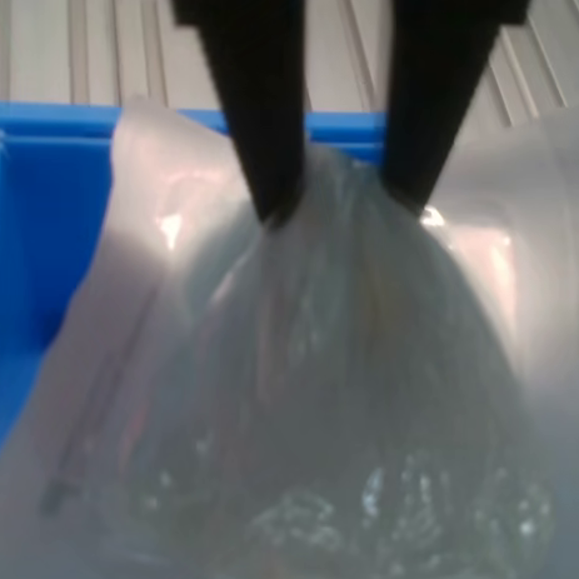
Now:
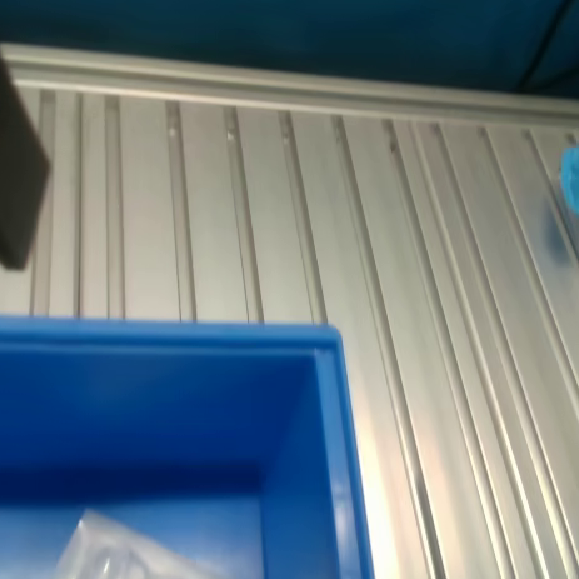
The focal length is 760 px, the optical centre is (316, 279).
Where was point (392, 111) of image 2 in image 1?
out of view
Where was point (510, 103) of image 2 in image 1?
out of view
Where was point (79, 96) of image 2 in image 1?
out of view
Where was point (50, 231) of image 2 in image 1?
[88, 77]
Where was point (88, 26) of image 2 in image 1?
out of view
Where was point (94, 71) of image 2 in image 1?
out of view
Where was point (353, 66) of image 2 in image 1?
out of view
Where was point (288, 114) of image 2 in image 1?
out of view
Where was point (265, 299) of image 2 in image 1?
hidden
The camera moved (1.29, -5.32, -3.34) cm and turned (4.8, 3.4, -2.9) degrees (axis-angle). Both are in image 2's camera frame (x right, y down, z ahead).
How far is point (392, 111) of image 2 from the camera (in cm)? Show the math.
Same point in image 1: out of view, so can't triangulate
Depth ≈ 58.1 cm
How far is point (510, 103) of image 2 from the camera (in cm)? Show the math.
Same point in image 1: out of view, so can't triangulate
Depth ≈ 62.3 cm
